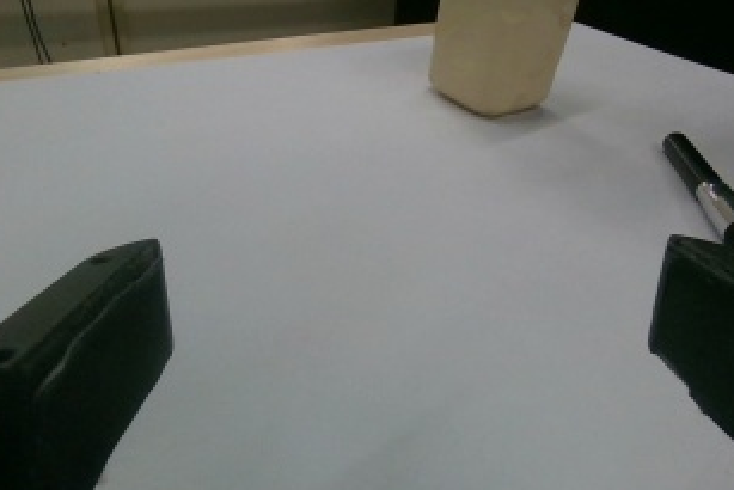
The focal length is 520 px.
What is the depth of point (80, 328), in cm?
6.8
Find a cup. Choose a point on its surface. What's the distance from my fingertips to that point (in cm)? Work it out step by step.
Where the fingertips would meet: pixel (403, 260), depth ≈ 11.4 cm
Cup: pixel (503, 27), depth ≈ 35.8 cm
Ahead = object depth - fingertip depth = 35.8 - 11.4 = 24.4 cm
Right of the fingertips ≈ 9.0 cm
Down from the fingertips ≈ -14.5 cm
Straight-line distance = sqrt(ahead^2 + right^2 + down^2) = sqrt(24.4^2 + 9.0^2 + (-14.5)^2) = 29.8 cm
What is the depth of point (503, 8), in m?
0.35
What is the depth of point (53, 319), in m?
0.07
